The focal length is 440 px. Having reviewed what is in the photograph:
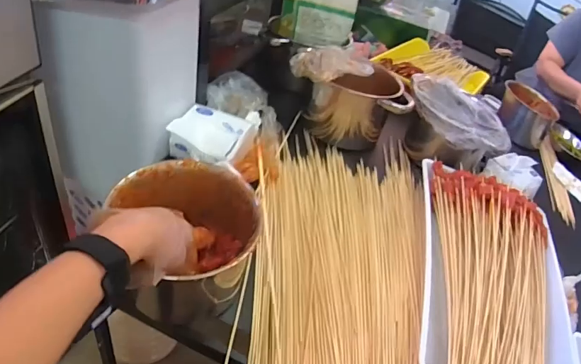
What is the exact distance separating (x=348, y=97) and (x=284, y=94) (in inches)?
10.31

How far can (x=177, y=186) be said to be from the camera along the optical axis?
0.472m

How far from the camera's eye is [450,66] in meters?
1.112

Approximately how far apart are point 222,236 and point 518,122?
80.0 centimetres

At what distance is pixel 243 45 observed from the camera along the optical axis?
92.5cm

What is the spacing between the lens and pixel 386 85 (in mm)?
867

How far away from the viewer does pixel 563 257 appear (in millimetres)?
683

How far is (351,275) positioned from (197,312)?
0.635 ft

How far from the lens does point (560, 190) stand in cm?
84.7

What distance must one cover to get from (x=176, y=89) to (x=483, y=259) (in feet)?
1.634

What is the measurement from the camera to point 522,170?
2.447 feet

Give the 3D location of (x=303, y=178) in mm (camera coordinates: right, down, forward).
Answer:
(19, -6, 651)

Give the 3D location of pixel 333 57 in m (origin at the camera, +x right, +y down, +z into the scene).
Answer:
(0.075, -0.197, 0.676)

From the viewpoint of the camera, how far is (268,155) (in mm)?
661

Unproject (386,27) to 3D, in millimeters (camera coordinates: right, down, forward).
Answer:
(295, -450, 1201)

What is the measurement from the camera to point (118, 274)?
11.61 inches
